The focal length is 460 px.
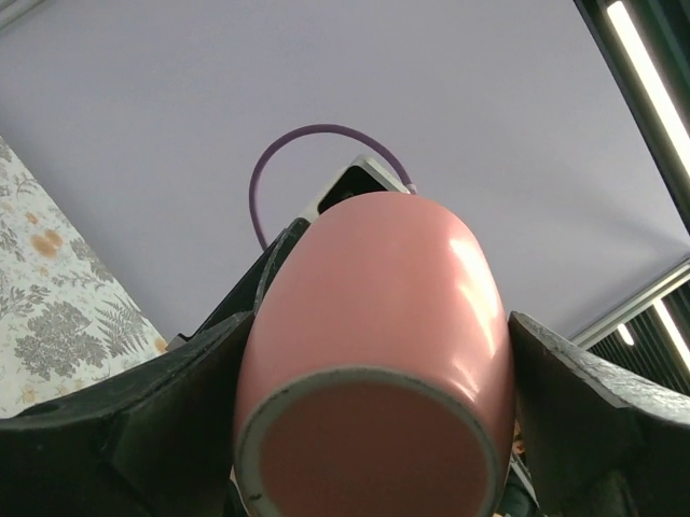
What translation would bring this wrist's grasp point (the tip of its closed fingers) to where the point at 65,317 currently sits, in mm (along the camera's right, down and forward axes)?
(-381, 58, 497)

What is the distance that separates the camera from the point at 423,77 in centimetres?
82.0

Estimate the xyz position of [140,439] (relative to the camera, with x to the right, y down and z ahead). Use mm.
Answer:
(-33, 29, 77)

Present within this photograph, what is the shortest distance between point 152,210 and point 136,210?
27 millimetres

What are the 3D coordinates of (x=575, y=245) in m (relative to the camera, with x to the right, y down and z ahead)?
(0.449, -0.027, 0.865)

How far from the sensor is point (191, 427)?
9.5cm

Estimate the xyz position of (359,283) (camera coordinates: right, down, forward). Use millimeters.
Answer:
(4, 6, 115)

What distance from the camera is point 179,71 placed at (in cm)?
81.2

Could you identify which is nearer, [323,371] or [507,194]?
[323,371]

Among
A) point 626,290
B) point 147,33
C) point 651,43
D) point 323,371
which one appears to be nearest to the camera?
point 323,371

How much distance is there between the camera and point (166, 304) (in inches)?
33.75

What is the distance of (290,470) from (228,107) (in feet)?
2.636

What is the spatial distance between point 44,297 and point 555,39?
916 millimetres

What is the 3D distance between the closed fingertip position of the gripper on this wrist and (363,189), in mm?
133

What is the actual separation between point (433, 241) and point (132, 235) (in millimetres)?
810

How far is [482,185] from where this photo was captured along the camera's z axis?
2.778ft

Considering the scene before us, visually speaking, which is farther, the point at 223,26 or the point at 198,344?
the point at 223,26

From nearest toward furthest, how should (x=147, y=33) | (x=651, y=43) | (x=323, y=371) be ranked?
1. (x=323, y=371)
2. (x=147, y=33)
3. (x=651, y=43)

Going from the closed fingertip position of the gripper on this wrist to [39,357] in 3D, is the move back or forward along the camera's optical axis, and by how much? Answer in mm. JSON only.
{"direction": "forward", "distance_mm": 412}

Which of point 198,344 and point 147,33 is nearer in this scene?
point 198,344

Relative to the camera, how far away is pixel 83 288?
28.37 inches

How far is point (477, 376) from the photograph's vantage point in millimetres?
99

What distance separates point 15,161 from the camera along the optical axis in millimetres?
779

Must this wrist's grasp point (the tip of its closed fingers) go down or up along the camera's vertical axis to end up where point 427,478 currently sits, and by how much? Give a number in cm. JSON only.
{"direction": "down", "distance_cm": 2.9}

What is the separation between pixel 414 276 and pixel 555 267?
0.848 m

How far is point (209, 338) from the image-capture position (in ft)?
0.385

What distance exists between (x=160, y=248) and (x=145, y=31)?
14.29 inches
